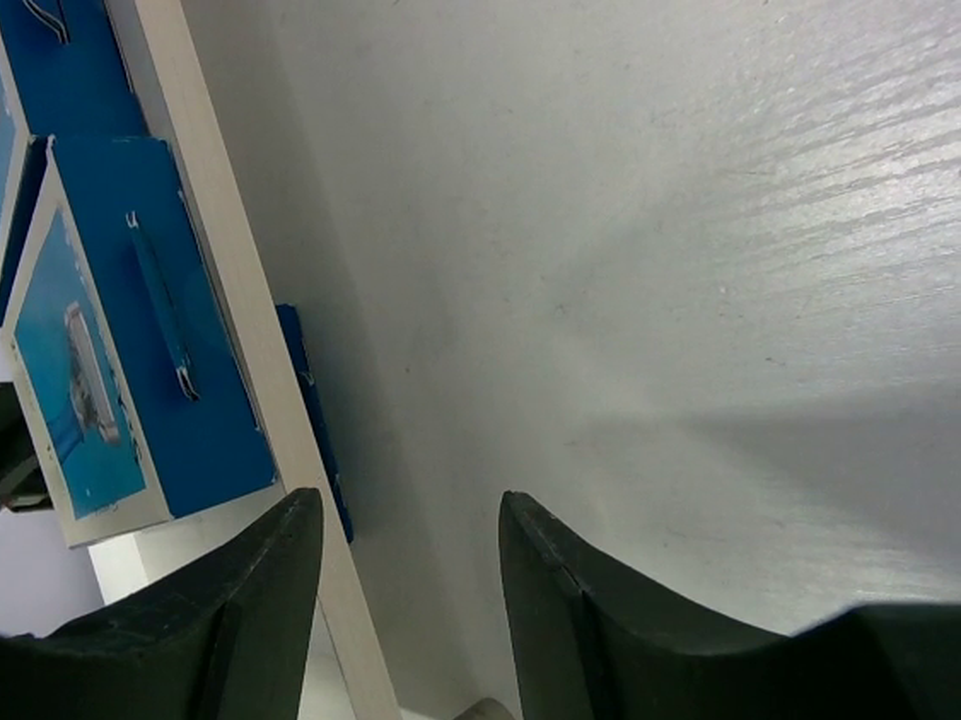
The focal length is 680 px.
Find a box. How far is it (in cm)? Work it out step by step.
Location: (147, 435)
Edge pixels: (50, 141), (174, 517)
Size in pixels = √((174 − 50)² + (517 − 141)²) = 396 px
Actual size ≈ 10.9 cm
Distance = focal length × actual size / size in pixels = 680 × 10.9 / 396 = 18.7 cm
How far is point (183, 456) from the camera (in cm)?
18.3
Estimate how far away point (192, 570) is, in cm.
9.6
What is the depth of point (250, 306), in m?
0.185
